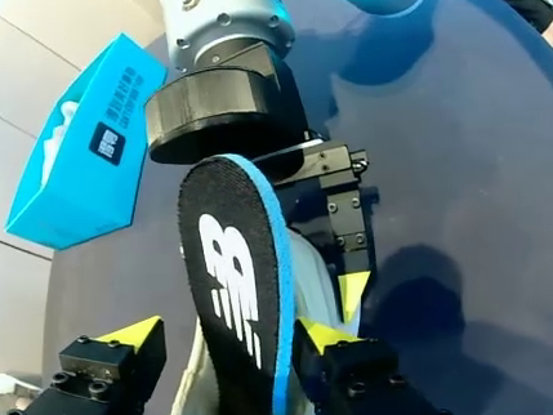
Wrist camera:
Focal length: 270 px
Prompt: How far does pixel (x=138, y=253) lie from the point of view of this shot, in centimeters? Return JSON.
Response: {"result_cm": 31.7}

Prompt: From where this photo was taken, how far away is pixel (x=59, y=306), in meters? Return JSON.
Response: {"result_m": 0.374}

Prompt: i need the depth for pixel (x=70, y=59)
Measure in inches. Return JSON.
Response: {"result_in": 58.7}

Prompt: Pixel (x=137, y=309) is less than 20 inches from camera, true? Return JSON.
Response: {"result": true}

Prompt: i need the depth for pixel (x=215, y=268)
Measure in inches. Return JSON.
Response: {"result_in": 4.1}

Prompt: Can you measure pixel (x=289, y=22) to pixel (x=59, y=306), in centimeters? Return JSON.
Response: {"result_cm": 57.0}

